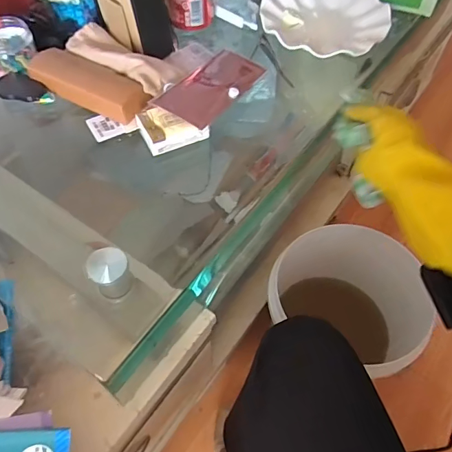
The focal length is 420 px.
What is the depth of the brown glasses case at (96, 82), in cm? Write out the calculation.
Edge pixels: (31, 59), (142, 109)
Real size ≈ 15.8 cm
Apparent size = √((142 − 31)² + (109 − 59)²) = 122 px
Depth = focal length × real size / apparent size = 420 × 15.8 / 122 = 54.4 cm
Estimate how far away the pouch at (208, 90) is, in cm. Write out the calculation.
Edge pixels: (152, 103), (264, 69)
Real size ≈ 14.7 cm
Apparent size = √((264 − 152)² + (103 − 69)²) = 117 px
Depth = focal length × real size / apparent size = 420 × 14.7 / 117 = 52.8 cm
